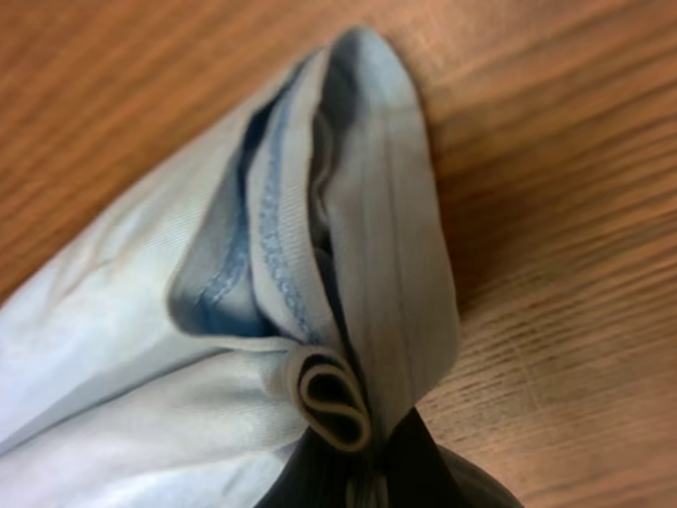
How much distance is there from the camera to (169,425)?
7.85 inches

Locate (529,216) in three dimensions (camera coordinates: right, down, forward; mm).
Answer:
(65, -13, 152)

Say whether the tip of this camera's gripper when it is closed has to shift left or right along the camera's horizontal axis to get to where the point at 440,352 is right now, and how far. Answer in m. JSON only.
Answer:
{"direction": "right", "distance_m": 0.033}

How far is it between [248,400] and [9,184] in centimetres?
13.8

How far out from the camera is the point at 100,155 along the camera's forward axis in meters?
0.187

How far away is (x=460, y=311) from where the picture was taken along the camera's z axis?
0.169 meters

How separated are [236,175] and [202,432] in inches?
4.27

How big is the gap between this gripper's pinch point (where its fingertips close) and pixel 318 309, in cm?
7.8

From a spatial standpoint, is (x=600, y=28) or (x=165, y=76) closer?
(x=600, y=28)

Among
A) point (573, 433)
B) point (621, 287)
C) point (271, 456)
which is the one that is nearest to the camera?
point (621, 287)

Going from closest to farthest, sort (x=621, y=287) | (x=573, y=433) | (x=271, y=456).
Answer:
(x=621, y=287) < (x=573, y=433) < (x=271, y=456)

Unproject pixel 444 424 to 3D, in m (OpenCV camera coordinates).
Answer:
(0.044, 0.070, 0.185)

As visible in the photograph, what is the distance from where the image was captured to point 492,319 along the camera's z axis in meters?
0.167

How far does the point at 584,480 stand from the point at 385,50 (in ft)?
0.592

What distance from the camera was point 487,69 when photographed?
14.2 cm

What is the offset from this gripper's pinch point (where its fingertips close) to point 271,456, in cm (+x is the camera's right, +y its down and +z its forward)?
(-3.3, 5.0, 9.9)

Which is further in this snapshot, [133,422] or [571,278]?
[133,422]

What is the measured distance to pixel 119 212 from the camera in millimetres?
187

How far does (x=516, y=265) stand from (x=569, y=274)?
0.059ft

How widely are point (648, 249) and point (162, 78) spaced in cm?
18.0

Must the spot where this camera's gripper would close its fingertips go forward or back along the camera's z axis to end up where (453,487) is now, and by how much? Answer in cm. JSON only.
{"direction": "back", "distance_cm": 3.7}

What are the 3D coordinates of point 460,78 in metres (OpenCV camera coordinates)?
(0.039, -0.056, 0.144)

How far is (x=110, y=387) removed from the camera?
0.684ft

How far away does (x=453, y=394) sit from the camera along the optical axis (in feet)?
0.591

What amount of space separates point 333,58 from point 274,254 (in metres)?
0.071

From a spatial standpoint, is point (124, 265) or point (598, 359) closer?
point (598, 359)

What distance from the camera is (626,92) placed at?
0.437 feet
